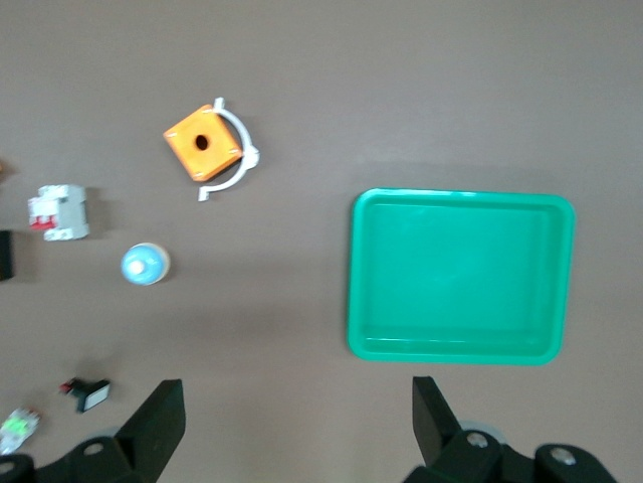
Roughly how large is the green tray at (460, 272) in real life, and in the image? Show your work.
True size ≈ 32.8 cm
Edges: (351, 273), (568, 281)
Size in the image = √((568 − 351)² + (281 − 273)²) = 217 px
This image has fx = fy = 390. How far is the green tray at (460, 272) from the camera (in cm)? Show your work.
Depth = focal length × true size / size in the image = 390 × 32.8 / 217 = 58.9 cm
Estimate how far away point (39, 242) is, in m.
0.601
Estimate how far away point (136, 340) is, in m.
0.620
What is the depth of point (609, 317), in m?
0.621
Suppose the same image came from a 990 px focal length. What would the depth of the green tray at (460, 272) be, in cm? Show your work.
Depth = focal length × true size / size in the image = 990 × 32.8 / 217 = 149.6 cm
